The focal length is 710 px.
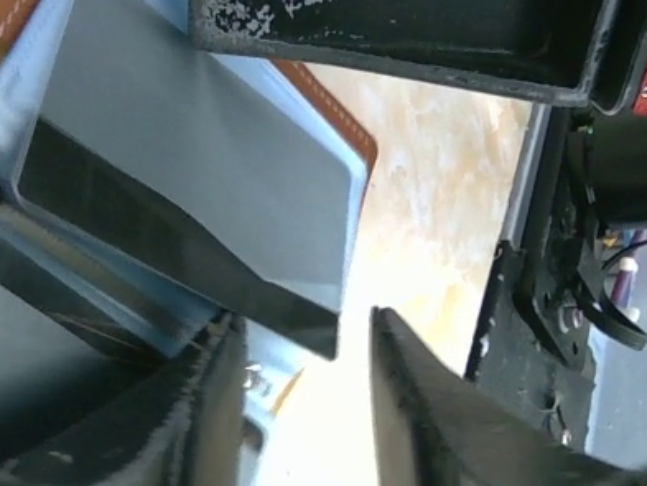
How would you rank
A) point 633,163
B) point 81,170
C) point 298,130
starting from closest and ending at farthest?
point 81,170 → point 298,130 → point 633,163

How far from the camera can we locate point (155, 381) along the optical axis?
0.334 feet

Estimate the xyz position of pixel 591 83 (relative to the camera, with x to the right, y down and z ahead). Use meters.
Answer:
(0.052, -0.031, 0.139)

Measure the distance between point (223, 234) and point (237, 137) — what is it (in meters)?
0.024

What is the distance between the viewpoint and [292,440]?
18.2 centimetres

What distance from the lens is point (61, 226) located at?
0.124 m

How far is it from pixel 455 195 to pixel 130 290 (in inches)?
6.00

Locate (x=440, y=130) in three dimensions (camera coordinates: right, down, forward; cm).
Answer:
(4.2, -4.0, 25.6)

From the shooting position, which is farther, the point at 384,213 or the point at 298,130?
the point at 384,213

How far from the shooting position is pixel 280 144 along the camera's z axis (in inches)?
6.89

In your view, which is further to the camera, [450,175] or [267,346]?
[450,175]

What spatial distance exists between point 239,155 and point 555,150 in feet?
0.688

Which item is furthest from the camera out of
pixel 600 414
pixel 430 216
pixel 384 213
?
pixel 600 414

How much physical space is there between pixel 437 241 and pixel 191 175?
0.123 meters

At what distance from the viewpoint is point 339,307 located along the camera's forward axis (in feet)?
0.601

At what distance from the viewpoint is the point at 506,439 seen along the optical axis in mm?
81

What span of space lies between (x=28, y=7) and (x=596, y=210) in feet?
0.926

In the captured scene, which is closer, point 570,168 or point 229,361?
point 229,361

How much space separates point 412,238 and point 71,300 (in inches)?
5.13

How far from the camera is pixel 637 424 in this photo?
432 millimetres

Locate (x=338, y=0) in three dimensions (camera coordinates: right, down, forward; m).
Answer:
(0.003, -0.048, 0.140)

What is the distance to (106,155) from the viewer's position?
13.2 centimetres

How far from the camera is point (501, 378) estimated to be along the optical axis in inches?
11.13
